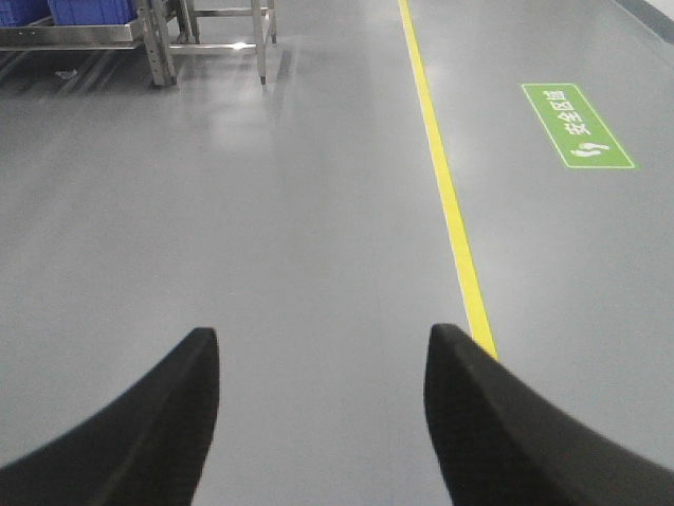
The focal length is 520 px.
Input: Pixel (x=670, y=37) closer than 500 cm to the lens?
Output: Yes.
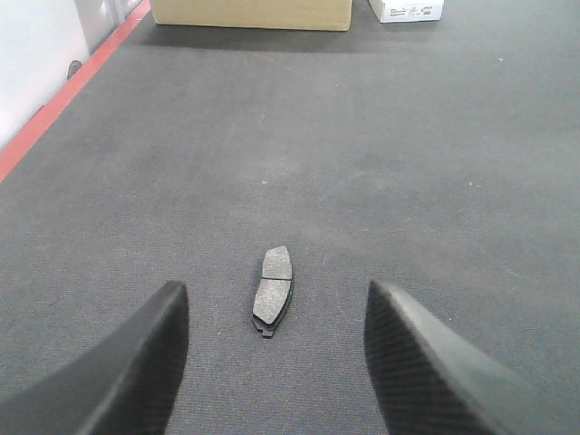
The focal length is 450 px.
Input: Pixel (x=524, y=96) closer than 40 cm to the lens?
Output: No.
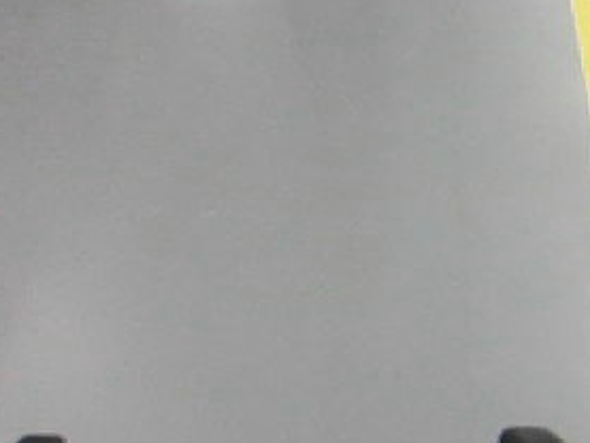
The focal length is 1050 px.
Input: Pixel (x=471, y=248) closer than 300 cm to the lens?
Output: Yes.
